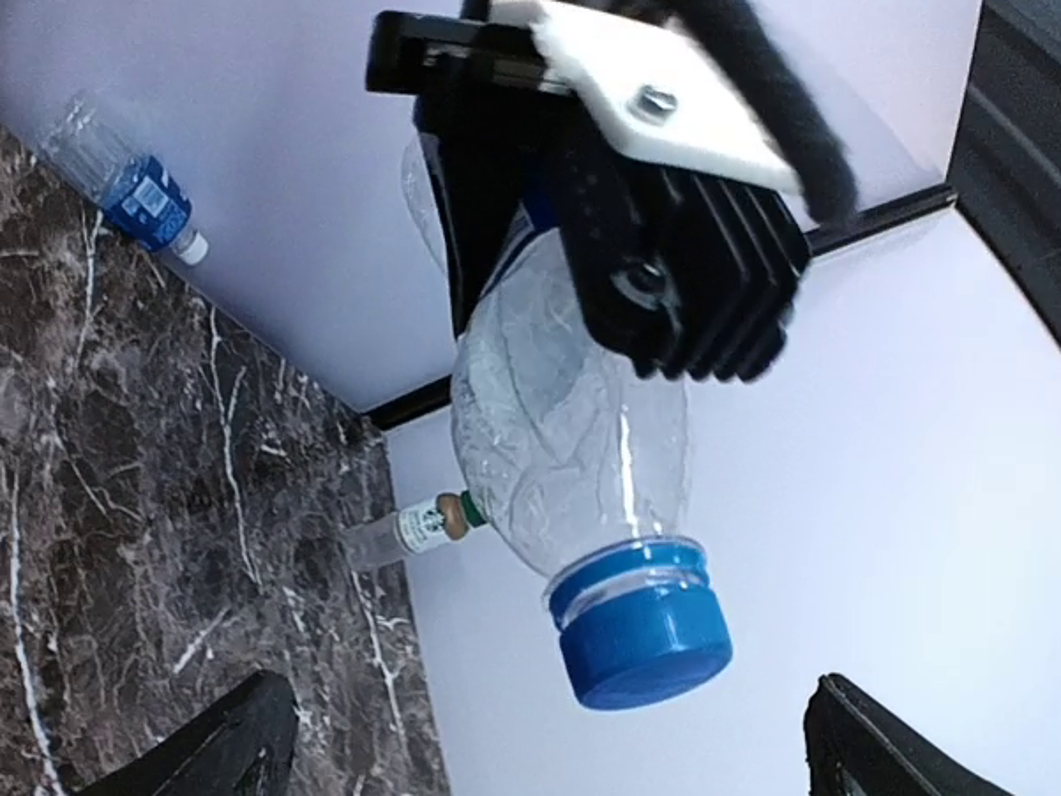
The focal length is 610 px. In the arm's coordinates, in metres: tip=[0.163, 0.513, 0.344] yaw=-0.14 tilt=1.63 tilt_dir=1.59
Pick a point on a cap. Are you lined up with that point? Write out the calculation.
Cap: pixel (639, 629)
Where the gripper would land if it went straight down: (550, 715)
Gap right in the picture ≈ -0.010 m (as if seen from straight overhead; perspective puts the point's pixel right of the landing spot)
Gap up in the picture ≈ 0.003 m
Picture right, in the arm's axes = (cos(yaw), sin(yaw)) = (cos(-0.14), sin(-0.14)) = (0.990, -0.140)
Picture up, in the arm's axes = (-sin(yaw), cos(yaw)) = (0.140, 0.990)
Move = gap right × picture right + gap up × picture up = -0.010 × (0.990, -0.140) + 0.003 × (0.140, 0.990) = (-0.009, 0.004) m
Target = tip + move = (0.163, 0.513) + (-0.009, 0.004) = (0.154, 0.517) m
Distance to move = √((-0.009)² + 0.004²) = 0.010 m
Lined up (within 0.02 m)? 0.010 < 0.02, so yes
